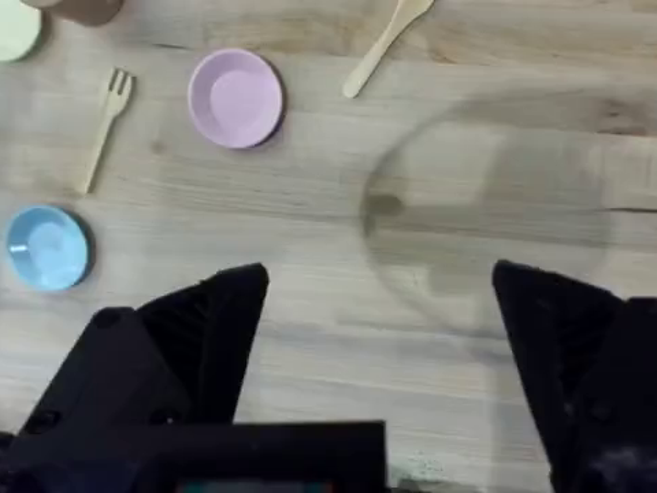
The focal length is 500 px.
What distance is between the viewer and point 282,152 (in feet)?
1.402

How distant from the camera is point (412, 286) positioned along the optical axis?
1.400 feet

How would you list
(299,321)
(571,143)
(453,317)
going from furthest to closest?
(299,321), (453,317), (571,143)

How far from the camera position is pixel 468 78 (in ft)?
1.268

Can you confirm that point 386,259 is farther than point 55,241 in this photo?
No

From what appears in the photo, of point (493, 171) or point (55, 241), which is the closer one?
point (493, 171)

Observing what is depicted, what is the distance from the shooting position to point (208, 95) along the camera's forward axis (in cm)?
42.4

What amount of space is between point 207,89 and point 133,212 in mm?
130

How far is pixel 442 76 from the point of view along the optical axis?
1.279 feet

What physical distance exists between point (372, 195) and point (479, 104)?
0.369ft

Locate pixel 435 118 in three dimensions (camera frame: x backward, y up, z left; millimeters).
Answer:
(-397, 104, -87)

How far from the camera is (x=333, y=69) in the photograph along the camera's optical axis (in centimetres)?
40.6

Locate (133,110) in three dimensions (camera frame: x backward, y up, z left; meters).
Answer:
(-0.446, 0.117, 0.166)

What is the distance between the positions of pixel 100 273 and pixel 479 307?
344mm

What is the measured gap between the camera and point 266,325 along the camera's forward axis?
459mm

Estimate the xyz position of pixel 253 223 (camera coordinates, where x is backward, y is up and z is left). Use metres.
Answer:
(-0.444, 0.020, 0.064)

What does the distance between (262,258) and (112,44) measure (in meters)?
0.219

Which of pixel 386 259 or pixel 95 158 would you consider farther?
pixel 95 158

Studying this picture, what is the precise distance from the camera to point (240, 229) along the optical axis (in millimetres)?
447

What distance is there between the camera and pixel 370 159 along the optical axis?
0.414 metres

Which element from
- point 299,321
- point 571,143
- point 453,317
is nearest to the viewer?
point 571,143

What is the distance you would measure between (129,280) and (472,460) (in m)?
0.353

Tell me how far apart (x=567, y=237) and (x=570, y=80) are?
0.125 meters
